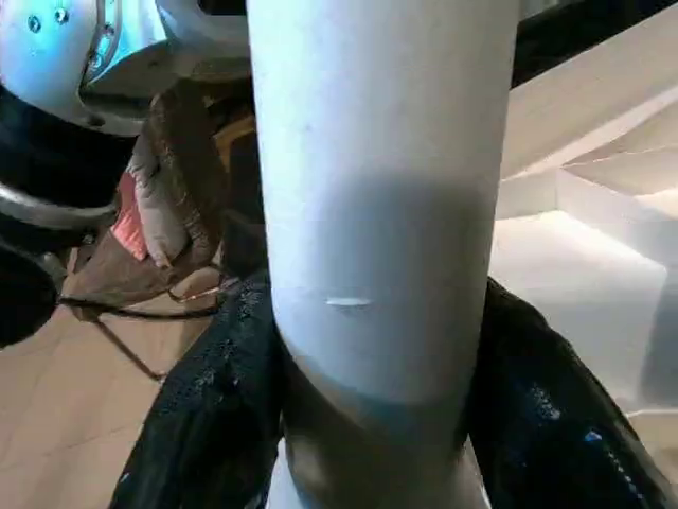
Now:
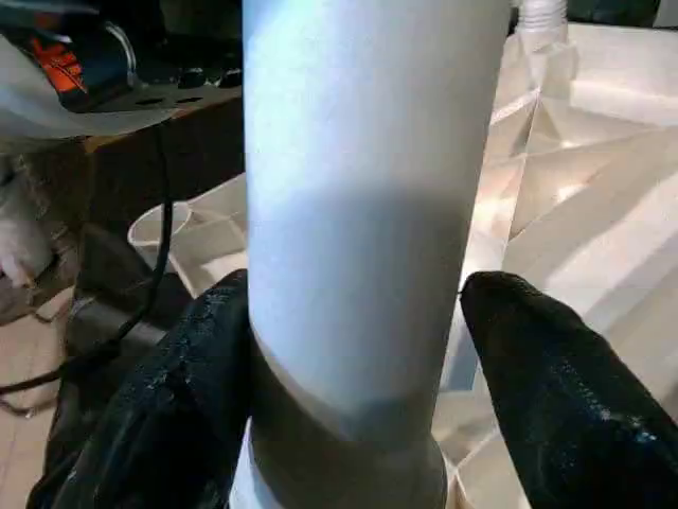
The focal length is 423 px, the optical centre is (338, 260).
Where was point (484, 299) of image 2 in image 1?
on the gripper
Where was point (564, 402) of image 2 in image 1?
on the gripper
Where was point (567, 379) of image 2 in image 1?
on the gripper
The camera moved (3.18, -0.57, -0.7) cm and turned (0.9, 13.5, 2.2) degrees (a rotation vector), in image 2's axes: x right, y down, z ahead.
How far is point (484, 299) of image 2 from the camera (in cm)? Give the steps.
In image 1: it moves with the camera, so can't triangulate
Depth ≈ 9.3 cm
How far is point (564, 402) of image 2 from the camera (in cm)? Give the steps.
In image 1: it moves with the camera, so can't triangulate
Depth ≈ 6.6 cm
